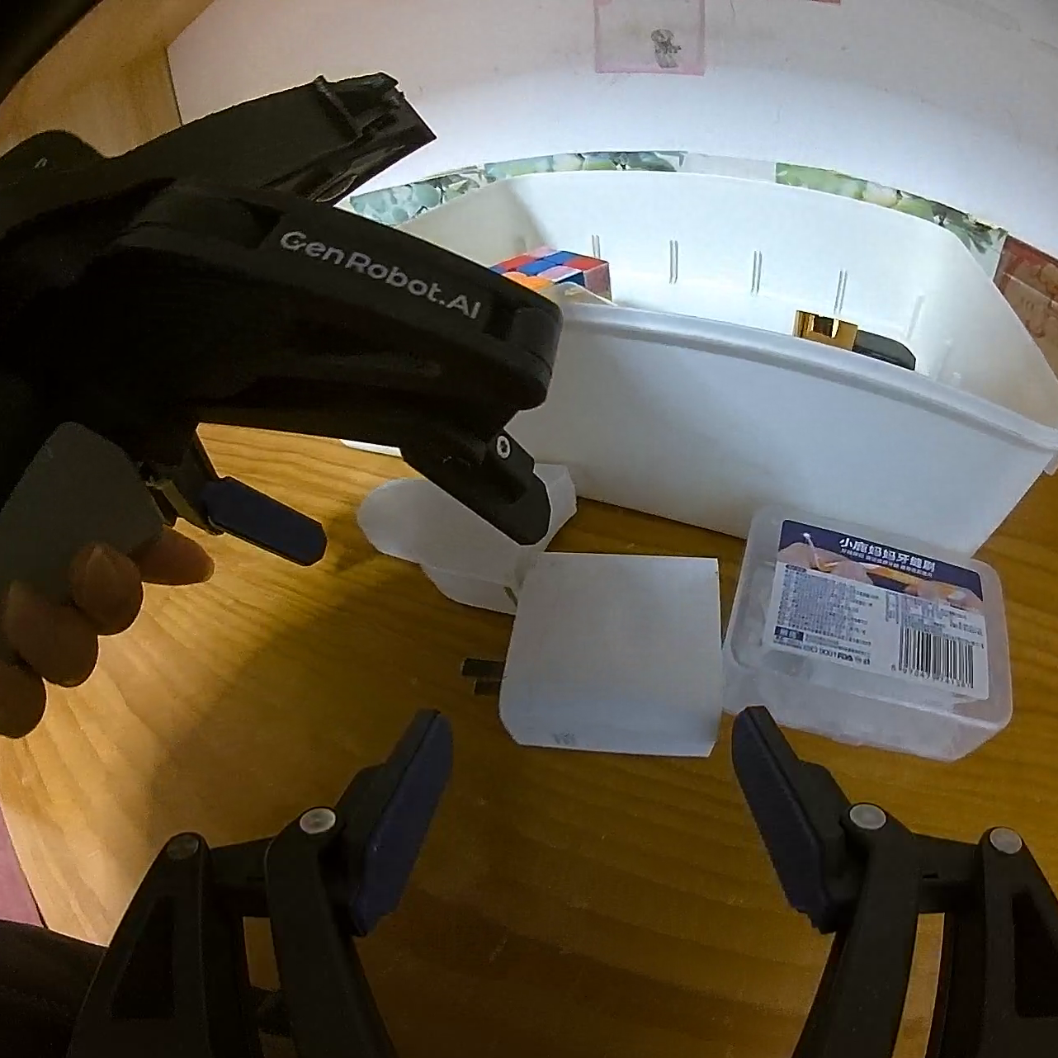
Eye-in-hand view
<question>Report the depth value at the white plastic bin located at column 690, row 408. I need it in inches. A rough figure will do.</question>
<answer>5 in.</answer>
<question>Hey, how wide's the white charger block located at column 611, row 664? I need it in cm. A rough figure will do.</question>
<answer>5 cm.</answer>
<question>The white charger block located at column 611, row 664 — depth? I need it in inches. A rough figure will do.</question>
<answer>5 in.</answer>
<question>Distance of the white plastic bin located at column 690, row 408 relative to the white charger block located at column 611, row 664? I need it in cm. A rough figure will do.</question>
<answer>7 cm.</answer>
